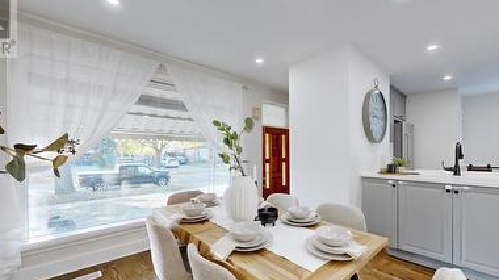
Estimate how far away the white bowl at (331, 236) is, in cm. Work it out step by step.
Edges: (314, 233), (352, 237)
True span ≈ 19.4 cm
Span in pixels = √((352 − 314)² + (237 − 233)²) = 38 px
Focal length ≈ 230 px
Depth = focal length × true span ÷ span in pixels = 230 × 19.4 ÷ 38 = 117.4 cm
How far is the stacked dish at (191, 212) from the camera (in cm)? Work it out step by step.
Edges: (177, 216), (211, 216)
True span ≈ 25.2 cm
Span in pixels = 211 − 177 = 34 px
Depth = focal length × true span ÷ span in pixels = 230 × 25.2 ÷ 34 = 170.5 cm
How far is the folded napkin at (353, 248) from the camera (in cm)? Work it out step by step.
Edges: (349, 259), (366, 247)
True span ≈ 10.1 cm
Span in pixels = √((366 − 349)² + (259 − 247)²) = 21 px
Depth = focal length × true span ÷ span in pixels = 230 × 10.1 ÷ 21 = 110.6 cm
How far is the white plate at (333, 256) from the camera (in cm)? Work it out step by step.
Edges: (306, 240), (353, 259)
True span ≈ 24.5 cm
Span in pixels = √((353 − 306)² + (259 − 240)²) = 51 px
Depth = focal length × true span ÷ span in pixels = 230 × 24.5 ÷ 51 = 110.5 cm
